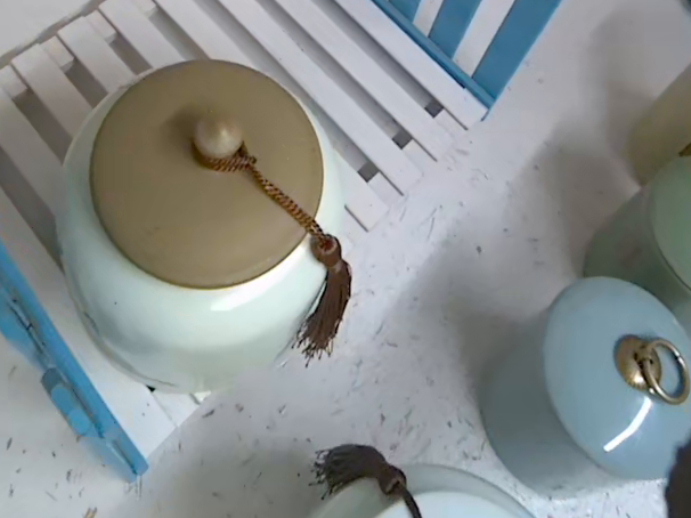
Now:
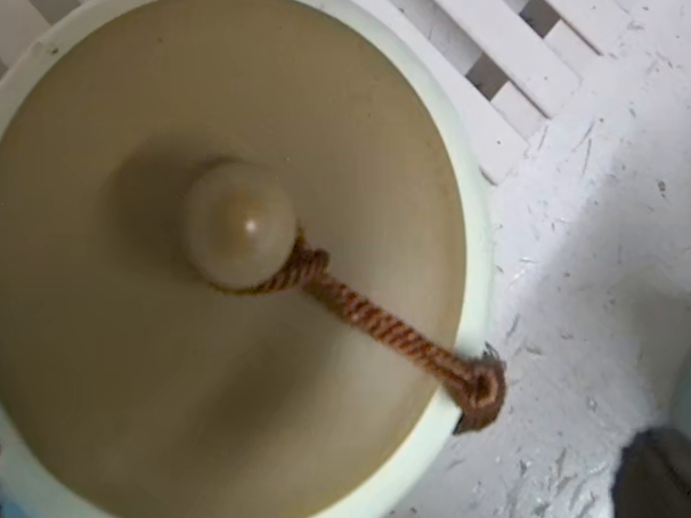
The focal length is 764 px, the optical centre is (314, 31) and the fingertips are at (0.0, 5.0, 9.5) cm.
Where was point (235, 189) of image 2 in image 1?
[218, 116]
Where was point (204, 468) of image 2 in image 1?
[192, 246]
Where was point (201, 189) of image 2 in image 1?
[203, 117]
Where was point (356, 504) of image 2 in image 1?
[265, 284]
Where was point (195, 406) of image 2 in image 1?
[189, 218]
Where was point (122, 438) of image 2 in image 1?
[156, 234]
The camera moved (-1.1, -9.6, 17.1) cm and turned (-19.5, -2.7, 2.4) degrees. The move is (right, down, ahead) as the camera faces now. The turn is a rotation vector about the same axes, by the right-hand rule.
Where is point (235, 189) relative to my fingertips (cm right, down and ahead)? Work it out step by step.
Match in image 1: (218, 116)
Lens distortion: small
With the camera's turn undone = (218, 116) rotated by (19.5, 2.7, -2.4) degrees = (251, -144)
Shift in y = -144 - 189 = -333 px
Pixels from centre = -144 - 31 = -175 px
Depth = (focal length * move down - pixels from centre * move ahead) / shift = (764 * (-9.6) - (-175) * 17.1) / (-333) = (-7334.4 - (-2992.5)) / (-333) = -4341.9 / (-333) = 13.0 cm
Right of the camera ≈ -1.3 cm
Down from the camera ≈ 2.5 cm
Offset = (right, down, depth) - fingertips = (-1.3, 2.5, 13.0) - (0.0, 5.0, 9.5) = (-1.3, -2.5, 3.5) cm
Would closing now pinch that exact spot? no
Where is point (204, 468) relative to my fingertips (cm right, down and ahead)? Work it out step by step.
Match in image 1: (192, 246)
Lens distortion: small
With the camera's turn undone = (192, 246) rotated by (19.5, 2.7, -2.4) degrees = (236, -16)
Shift in y = -16 - 468 = -484 px
Pixels from centre = -16 - 31 = -47 px
Depth = (focal length * move down - pixels from centre * move ahead) / shift = (764 * (-9.6) - (-47) * 17.1) / (-484) = (-7334.4 - (-803.7)) / (-484) = -6530.7 / (-484) = 13.5 cm
Right of the camera ≈ -1.9 cm
Down from the camera ≈ 7.2 cm
Offset = (right, down, depth) - fingertips = (-1.9, 7.2, 13.5) - (0.0, 5.0, 9.5) = (-1.9, 2.2, 4.0) cm
Would closing now pinch that exact spot? no
